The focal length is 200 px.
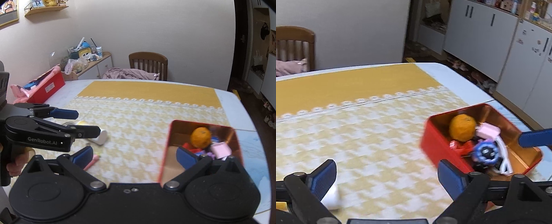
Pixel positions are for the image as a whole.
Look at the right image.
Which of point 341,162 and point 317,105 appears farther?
point 317,105

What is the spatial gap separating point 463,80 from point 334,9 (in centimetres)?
88.4

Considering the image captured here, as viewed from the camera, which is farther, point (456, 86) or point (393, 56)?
point (393, 56)

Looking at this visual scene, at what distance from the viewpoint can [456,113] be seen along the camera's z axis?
0.406m

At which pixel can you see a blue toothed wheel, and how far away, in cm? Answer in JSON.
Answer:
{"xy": [486, 151], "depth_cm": 33.6}

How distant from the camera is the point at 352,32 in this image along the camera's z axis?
1192 mm

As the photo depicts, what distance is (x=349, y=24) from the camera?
1149 mm

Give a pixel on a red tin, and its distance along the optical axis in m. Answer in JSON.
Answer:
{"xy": [440, 144], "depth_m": 0.330}

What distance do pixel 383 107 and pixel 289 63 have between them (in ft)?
2.170

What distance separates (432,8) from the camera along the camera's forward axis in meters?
2.934

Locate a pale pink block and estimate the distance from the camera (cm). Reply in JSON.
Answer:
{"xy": [487, 131], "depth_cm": 41.7}

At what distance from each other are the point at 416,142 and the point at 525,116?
6.494 ft

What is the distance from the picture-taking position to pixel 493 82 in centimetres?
227.2

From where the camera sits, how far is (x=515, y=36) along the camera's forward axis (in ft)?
6.074

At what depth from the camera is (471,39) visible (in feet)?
7.676

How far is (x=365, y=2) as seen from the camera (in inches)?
44.27

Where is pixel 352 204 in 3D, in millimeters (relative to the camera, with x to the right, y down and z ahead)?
(-86, 136, 265)

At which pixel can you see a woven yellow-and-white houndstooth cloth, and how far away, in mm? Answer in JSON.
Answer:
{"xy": [324, 134], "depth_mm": 364}

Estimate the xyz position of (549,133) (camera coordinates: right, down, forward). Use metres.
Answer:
(0.152, 0.023, 0.189)

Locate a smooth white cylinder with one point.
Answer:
(332,196)

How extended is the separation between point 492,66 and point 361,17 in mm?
1611

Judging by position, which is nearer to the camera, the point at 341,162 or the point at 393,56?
the point at 341,162
